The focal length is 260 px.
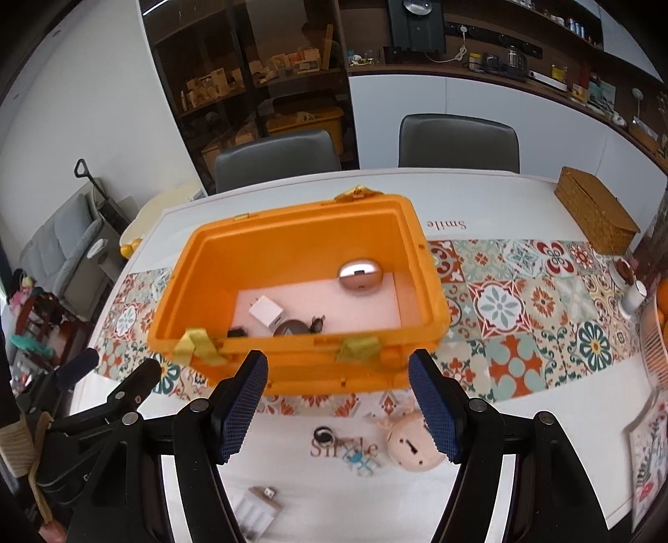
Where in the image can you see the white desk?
[505, 485]

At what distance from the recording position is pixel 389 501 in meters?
0.212

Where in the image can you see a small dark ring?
(324, 435)

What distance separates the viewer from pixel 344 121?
1.069m

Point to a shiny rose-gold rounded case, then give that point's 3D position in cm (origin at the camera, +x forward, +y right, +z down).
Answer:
[360,274], at (34.8, 3.0, -1.9)

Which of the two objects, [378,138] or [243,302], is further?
[378,138]

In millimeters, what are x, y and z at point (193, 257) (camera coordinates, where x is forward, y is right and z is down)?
(301, -191, -40)

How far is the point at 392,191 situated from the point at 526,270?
342 millimetres

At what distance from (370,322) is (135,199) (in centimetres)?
218.1

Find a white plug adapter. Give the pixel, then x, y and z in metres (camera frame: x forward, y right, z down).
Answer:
(267,311), at (0.352, -0.099, 0.033)

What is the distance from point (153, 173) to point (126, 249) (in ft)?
2.181

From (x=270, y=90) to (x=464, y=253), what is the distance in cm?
148.4

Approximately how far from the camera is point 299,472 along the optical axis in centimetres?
24.6

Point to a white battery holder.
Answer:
[257, 508]

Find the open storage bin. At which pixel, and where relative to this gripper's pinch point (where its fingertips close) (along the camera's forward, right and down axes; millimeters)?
(292,267), offset (244, -67, -66)

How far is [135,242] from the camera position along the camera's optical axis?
3.650ft

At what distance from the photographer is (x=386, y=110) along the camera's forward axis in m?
0.845

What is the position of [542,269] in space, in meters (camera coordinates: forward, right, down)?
(0.365, 0.376, -0.035)

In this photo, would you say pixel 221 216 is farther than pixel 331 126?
No

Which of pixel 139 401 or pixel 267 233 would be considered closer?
pixel 139 401

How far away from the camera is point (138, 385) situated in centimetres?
11.6

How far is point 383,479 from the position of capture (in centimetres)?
23.0

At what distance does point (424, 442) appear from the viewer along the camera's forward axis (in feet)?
0.730
